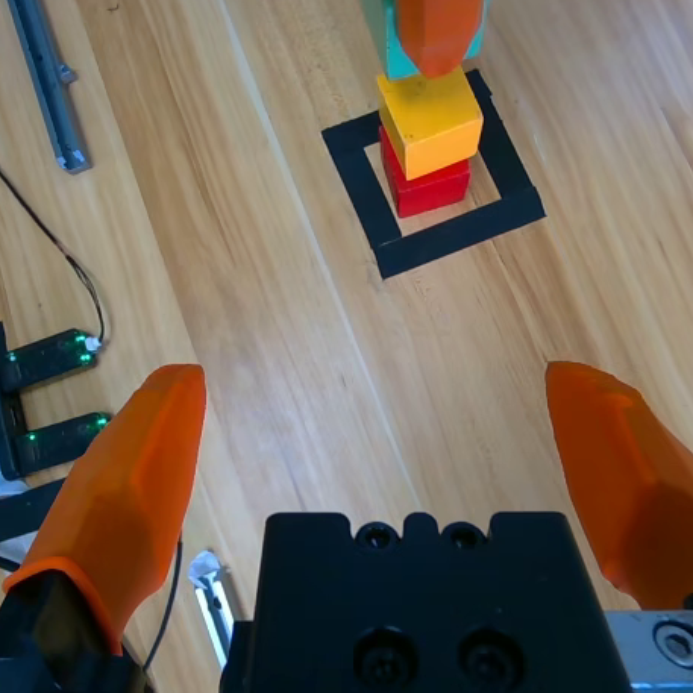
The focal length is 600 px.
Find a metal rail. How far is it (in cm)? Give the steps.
Pixel: (37, 64)
Edge pixels: (30, 76), (66, 65)
Size in pixels = √((66 - 30)² + (76 - 65)²) = 38 px
Real size ≈ 2.3 cm
Depth = focal length · real size / size in pixels = 600 · 2.3 / 38 = 36.3 cm
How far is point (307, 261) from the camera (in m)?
0.355
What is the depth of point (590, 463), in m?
0.122
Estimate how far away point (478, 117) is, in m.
0.274
